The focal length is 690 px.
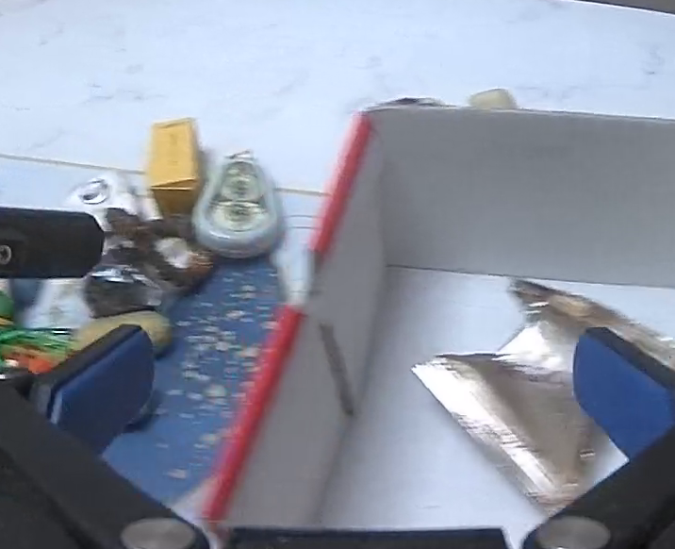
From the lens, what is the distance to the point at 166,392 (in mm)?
369

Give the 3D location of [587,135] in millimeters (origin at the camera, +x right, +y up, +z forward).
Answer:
(116, 63, 307)

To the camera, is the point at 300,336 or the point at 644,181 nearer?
the point at 300,336

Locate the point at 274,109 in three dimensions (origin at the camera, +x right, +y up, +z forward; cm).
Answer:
(-4.9, 12.6, 52.9)

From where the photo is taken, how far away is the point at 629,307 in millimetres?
358

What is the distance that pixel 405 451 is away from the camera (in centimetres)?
32.6

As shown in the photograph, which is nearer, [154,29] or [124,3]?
[154,29]

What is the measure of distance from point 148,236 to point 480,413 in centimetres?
21.4

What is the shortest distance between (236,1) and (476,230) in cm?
43.1

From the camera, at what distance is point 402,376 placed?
355 mm

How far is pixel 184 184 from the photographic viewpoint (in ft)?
1.437

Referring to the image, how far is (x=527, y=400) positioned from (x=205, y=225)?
219 mm

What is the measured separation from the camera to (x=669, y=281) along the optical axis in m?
0.358

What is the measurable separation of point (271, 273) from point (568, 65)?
294 millimetres

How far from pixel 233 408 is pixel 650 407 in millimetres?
281

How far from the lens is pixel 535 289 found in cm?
32.2

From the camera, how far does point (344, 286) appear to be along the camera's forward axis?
313mm

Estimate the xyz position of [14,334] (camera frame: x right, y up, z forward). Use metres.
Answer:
(-0.191, -0.040, 0.387)

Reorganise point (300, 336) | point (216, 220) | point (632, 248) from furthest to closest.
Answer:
point (216, 220) > point (632, 248) > point (300, 336)

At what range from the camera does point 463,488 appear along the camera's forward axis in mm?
308

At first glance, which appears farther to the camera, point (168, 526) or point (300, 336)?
point (300, 336)

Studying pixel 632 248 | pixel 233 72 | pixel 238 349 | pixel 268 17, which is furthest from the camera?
pixel 268 17
